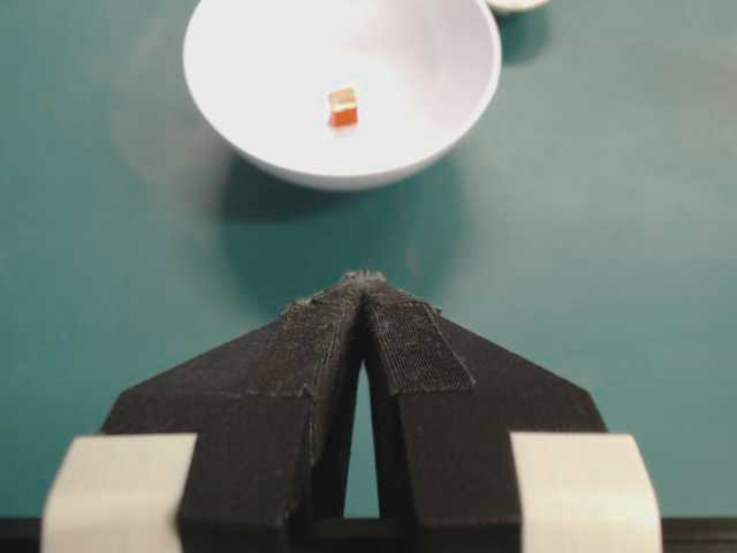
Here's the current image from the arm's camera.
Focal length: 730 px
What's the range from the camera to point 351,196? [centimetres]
25.3 cm
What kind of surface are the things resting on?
A plain teal surface
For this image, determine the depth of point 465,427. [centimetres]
7.8 cm
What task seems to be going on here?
Probably picking or placing a small block
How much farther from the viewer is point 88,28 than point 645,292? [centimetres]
5.5 cm
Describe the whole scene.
A black two-fingered gripper with white parts on its sides points toward a round white bowl on a teal surface. A small orange-red block with a paler top sits inside the bowl. Part of another pale object shows at the top edge of the photo.
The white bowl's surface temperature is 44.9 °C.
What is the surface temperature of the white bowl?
The white bowl's surface temperature is 44.9 °C.
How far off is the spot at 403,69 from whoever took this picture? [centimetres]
24.8 cm
